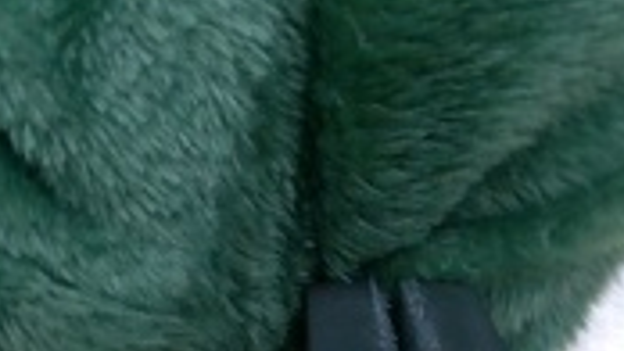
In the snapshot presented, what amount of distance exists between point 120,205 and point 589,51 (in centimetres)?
5.3

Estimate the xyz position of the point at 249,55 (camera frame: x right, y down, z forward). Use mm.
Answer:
(-6, -11, 77)

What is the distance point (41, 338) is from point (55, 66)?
0.030 meters

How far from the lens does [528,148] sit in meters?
0.085

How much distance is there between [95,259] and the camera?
88mm

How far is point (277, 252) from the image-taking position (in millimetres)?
84

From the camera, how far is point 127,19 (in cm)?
8.8

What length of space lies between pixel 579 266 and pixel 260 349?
0.039 metres

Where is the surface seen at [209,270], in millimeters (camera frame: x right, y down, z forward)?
(-10, 10, 79)

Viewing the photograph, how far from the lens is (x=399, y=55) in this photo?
3.12 inches

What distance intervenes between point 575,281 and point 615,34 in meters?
0.034

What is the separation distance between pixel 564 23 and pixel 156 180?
46 millimetres

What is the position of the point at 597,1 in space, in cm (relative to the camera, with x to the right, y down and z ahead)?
(2.8, -1.7, 7.8)

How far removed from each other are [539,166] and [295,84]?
0.028 meters

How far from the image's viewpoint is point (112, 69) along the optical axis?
8.7 centimetres

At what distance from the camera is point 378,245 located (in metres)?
0.087

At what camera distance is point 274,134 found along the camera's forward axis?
0.081 m

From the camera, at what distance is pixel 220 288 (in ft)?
0.262
